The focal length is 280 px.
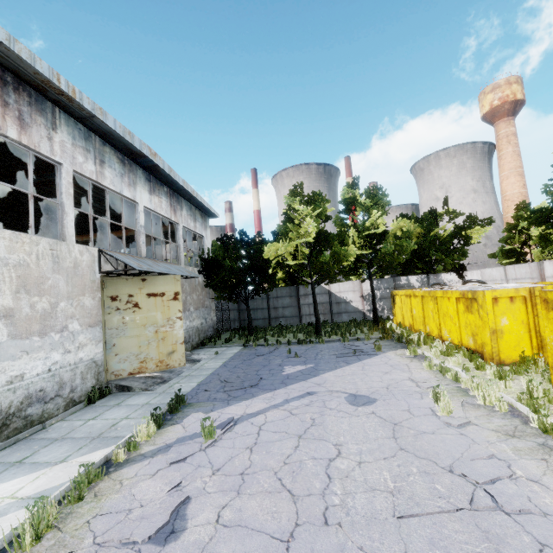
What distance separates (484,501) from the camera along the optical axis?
12.5 feet

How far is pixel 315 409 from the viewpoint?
733 centimetres

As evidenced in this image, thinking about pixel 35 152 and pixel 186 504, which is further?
pixel 35 152

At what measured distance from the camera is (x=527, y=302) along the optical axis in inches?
373

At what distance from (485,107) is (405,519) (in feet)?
261

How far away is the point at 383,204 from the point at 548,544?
2038 centimetres

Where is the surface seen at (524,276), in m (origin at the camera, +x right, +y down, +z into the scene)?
(15.49, 0.03, 17.30)

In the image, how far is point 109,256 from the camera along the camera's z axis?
36.1 feet

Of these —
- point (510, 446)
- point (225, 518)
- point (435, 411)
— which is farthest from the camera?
point (435, 411)

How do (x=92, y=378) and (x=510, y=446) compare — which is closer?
(x=510, y=446)

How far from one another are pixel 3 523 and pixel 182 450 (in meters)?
2.69

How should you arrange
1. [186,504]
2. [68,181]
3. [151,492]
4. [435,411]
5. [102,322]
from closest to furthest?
[186,504] → [151,492] → [435,411] → [68,181] → [102,322]

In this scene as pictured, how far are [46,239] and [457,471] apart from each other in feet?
37.7

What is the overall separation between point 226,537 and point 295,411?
3835 millimetres

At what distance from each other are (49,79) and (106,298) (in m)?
7.07

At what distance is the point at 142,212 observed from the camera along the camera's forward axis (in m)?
13.5

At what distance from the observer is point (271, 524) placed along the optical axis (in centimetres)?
377

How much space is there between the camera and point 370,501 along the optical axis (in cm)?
403

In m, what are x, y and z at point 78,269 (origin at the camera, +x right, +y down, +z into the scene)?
(-6.78, -0.25, 9.45)

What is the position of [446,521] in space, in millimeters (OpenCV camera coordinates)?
(2180, 3146, 3551)

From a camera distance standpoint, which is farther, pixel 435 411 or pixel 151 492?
pixel 435 411

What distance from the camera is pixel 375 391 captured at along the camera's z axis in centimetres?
819

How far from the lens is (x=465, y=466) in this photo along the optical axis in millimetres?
4566
